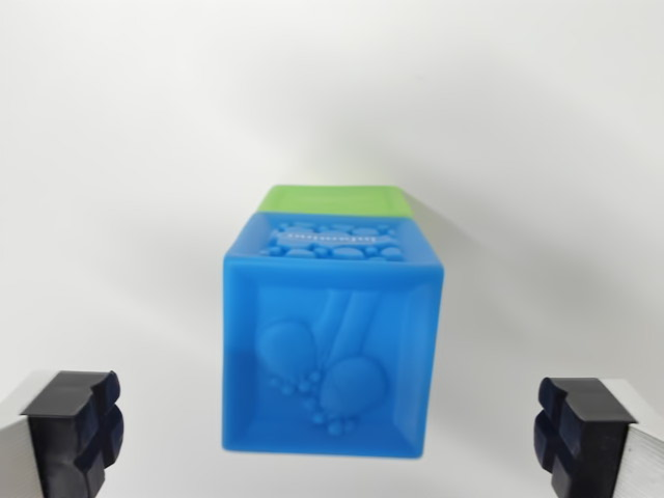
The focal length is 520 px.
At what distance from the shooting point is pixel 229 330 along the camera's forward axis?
125 mm

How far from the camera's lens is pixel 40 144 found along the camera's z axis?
216 mm

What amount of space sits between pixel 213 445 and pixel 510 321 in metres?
0.154

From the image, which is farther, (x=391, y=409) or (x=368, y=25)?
(x=368, y=25)

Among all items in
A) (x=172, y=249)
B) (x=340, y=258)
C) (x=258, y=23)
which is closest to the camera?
(x=340, y=258)

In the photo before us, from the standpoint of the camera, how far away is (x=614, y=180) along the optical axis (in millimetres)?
220

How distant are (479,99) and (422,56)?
1.12 inches

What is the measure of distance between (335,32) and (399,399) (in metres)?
0.142

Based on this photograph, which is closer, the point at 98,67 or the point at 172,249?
the point at 98,67

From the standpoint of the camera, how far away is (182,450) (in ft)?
0.849

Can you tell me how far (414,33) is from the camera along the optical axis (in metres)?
0.204

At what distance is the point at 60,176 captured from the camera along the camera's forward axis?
22.0 centimetres

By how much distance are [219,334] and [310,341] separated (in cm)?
12.4

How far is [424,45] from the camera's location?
0.205 meters

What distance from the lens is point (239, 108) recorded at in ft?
0.696

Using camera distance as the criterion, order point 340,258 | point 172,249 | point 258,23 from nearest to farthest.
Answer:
1. point 340,258
2. point 258,23
3. point 172,249

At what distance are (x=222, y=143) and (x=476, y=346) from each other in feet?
0.473

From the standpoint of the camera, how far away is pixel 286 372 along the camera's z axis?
0.129 meters

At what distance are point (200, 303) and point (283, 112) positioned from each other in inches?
3.63

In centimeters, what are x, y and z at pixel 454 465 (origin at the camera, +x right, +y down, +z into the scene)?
(5.7, 10.6, 26.1)

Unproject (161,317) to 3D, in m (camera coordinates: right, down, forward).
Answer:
(-0.081, 0.030, 0.239)

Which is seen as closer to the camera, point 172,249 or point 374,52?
point 374,52

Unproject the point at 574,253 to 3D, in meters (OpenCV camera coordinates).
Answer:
(0.102, 0.001, 0.230)
